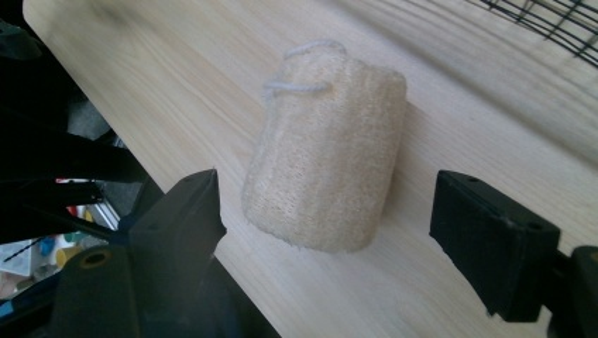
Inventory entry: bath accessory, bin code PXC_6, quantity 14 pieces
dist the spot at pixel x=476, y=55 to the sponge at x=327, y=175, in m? 0.096
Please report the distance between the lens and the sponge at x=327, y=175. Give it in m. 0.120
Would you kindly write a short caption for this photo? A beige loofah with a cord loop rests on a light wood-grain surface between two gripper jaws.
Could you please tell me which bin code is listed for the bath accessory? PXC_6
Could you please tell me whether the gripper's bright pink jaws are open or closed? The jaws are actually black rather than bright pink, and they are open.
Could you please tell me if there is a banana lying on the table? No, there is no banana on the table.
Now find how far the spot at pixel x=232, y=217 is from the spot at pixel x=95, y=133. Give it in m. 1.463
